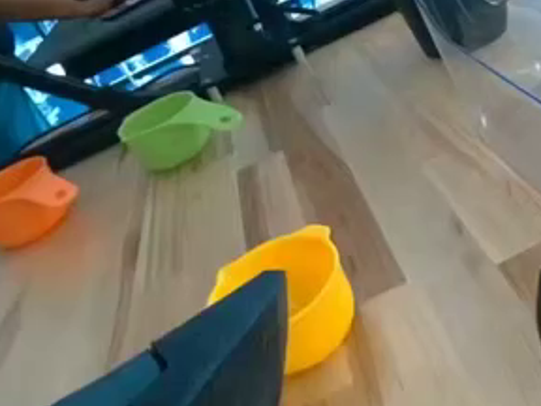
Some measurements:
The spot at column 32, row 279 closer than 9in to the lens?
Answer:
No.
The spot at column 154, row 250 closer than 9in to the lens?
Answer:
No.
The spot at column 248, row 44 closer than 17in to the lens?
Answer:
No.
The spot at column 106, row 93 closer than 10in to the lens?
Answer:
No.
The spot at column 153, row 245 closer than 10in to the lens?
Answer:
No.
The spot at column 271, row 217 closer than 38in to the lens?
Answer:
Yes.
